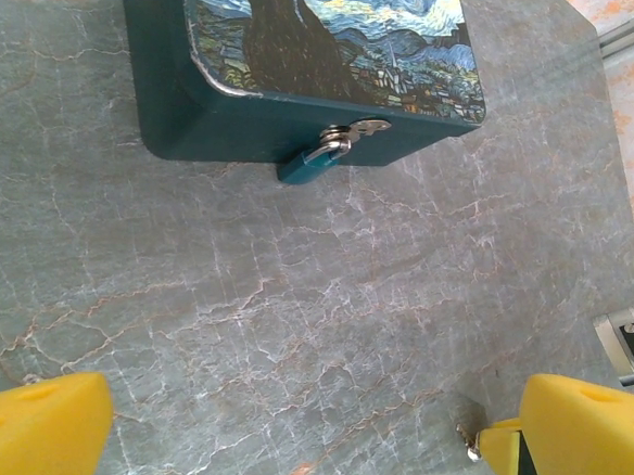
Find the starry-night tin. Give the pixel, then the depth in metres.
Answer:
(326, 40), 0.175 metres

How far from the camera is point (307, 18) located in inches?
6.72

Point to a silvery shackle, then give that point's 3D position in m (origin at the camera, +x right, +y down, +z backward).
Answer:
[342, 140], at (0.012, -0.048, -0.209)

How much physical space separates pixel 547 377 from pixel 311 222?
0.17 meters

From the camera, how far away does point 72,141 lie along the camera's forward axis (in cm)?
17.9

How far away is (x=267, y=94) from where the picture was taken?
0.15m

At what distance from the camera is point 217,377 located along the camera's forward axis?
196 mm

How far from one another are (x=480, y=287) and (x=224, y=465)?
22.9 centimetres

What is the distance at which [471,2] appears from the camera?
1.371 feet

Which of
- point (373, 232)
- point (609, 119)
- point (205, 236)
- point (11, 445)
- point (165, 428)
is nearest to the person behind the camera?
point (11, 445)

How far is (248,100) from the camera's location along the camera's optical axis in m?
0.15

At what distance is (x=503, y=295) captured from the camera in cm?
35.0

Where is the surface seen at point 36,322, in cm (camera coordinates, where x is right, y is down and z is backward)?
(-10.7, 3.2, -15.9)

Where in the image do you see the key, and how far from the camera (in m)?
(469, 445), 0.289 m

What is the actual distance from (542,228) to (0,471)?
0.44 m

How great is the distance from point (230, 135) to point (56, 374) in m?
0.12

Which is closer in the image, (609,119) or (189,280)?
(189,280)

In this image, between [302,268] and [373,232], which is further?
[373,232]

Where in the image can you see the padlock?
(306, 167)

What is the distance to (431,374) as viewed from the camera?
281 millimetres

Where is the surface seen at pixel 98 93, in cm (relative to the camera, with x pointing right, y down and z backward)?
(-9.9, -6.5, -18.9)
